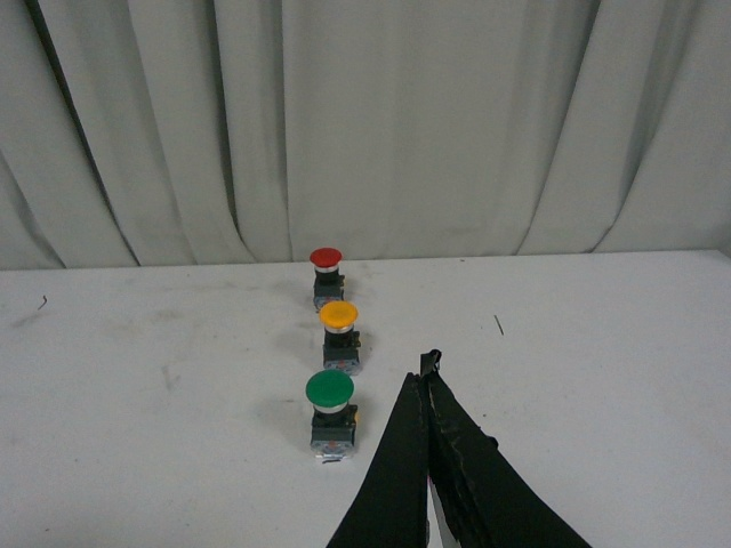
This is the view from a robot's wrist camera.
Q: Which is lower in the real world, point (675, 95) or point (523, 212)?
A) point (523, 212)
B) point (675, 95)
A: A
